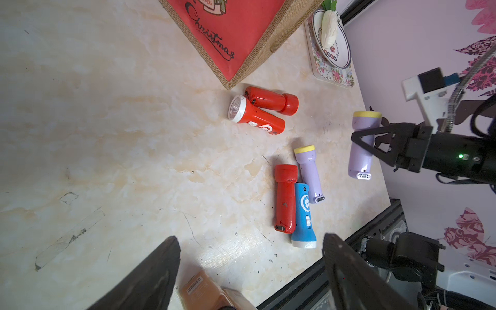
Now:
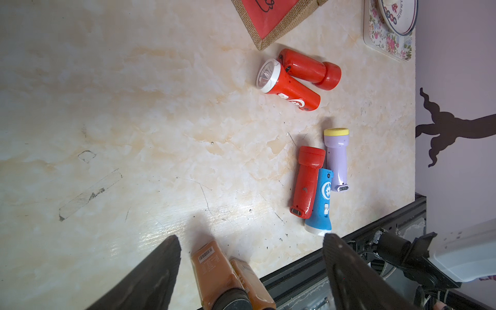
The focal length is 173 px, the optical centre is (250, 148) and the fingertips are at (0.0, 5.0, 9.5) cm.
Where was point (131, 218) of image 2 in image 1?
[113, 257]
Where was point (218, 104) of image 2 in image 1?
[195, 137]
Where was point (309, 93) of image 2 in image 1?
[274, 119]
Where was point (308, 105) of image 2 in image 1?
[275, 129]
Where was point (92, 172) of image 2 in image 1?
[73, 213]
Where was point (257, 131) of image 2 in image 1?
[234, 157]
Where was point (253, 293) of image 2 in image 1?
out of view
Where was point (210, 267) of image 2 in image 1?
[200, 295]
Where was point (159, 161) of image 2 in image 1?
[141, 195]
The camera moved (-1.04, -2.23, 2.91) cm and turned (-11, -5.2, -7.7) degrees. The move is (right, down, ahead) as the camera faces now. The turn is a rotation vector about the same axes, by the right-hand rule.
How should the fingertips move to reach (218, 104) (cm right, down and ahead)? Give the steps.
Match in image 1: (195, 137)
Lens distortion: small
Without the rotation = (195, 137) rotated by (11, 5.2, 7.7) degrees = (214, 97)
Parallax in y = 97 - 104 = -7 px, too small to triangulate
Depth by eye ≈ 26.2 cm
Right of the camera ≈ -4.8 cm
Down from the camera ≈ -6.3 cm
From the fingertips = (right, down, depth) - fingertips = (-4.8, -6.3, 26.2) - (0.0, 5.0, 9.5) = (-4.8, -11.3, 16.7) cm
Is that point where the fingertips would close? no
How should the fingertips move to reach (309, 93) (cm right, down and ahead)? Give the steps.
Match in image 1: (274, 119)
Lens distortion: small
Without the rotation = (274, 119) rotated by (11, 5.2, 7.7) degrees = (298, 87)
Parallax in x = 298 - 309 = -11 px
Pixels from centre = 298 - 250 = 48 px
Depth = (focal length * move right - pixels from centre * move ahead) / parallax = (173 * (-1.04) - 48 * 2.91) / (-11) = (-179.92 - 139.68) / (-11) = -319.6 / (-11) = 29.1 cm
Right of the camera ≈ 9.9 cm
Down from the camera ≈ -8.7 cm
From the fingertips = (right, down, depth) - fingertips = (9.9, -8.7, 29.1) - (0.0, 5.0, 9.5) = (9.9, -13.7, 19.6) cm
Is that point where the fingertips would close? no
